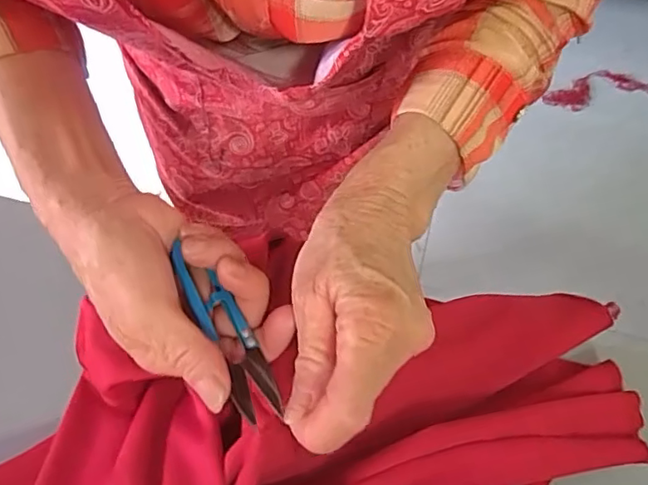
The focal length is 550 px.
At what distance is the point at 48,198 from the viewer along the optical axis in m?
0.26

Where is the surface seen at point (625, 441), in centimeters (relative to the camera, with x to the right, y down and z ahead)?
(16.1, 10.6, 29.4)

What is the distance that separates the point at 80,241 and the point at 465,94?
0.639 ft

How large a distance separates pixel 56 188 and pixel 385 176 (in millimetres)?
154

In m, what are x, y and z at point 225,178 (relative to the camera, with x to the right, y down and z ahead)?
(-0.101, -0.066, 0.566)

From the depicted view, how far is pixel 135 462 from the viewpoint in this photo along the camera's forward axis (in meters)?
0.26

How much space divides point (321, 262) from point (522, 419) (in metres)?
0.14

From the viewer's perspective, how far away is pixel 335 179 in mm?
558

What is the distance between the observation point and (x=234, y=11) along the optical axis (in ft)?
0.87

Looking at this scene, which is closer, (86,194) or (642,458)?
(86,194)

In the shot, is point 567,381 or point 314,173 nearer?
point 567,381

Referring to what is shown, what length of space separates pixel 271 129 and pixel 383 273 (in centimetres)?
32.5

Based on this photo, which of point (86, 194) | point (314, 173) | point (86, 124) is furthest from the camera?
point (314, 173)

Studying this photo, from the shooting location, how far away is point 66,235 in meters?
0.25

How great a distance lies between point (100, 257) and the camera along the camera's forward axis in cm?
23.9

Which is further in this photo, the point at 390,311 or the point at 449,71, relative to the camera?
the point at 449,71

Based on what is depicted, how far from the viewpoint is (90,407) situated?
0.30 m

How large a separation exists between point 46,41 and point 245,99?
0.613 feet

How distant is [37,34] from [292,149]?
27.0cm

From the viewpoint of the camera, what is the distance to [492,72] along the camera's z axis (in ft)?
0.90

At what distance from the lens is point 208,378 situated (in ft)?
0.78

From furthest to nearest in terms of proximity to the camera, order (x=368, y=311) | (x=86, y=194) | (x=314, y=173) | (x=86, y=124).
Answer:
(x=314, y=173), (x=86, y=124), (x=86, y=194), (x=368, y=311)

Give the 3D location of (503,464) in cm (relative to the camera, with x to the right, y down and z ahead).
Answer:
(9.1, 11.2, 27.9)
